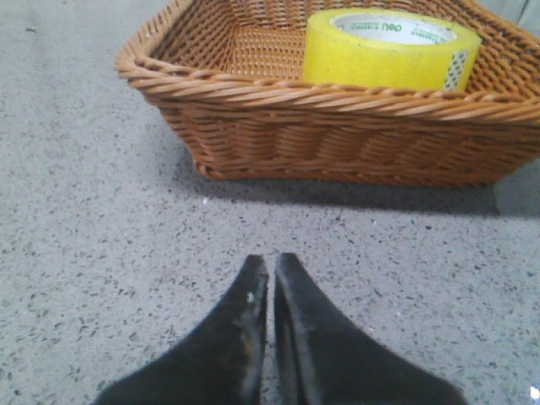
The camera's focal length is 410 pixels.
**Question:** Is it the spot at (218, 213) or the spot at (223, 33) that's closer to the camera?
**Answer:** the spot at (218, 213)

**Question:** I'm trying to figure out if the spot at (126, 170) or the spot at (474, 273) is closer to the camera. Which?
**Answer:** the spot at (474, 273)

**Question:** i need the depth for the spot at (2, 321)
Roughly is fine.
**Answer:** 15 centimetres

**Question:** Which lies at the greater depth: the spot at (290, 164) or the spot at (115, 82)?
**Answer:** the spot at (115, 82)

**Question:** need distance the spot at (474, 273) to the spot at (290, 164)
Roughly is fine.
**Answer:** 10 centimetres

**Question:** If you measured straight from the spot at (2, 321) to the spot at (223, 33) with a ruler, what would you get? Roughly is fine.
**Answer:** 30 centimetres

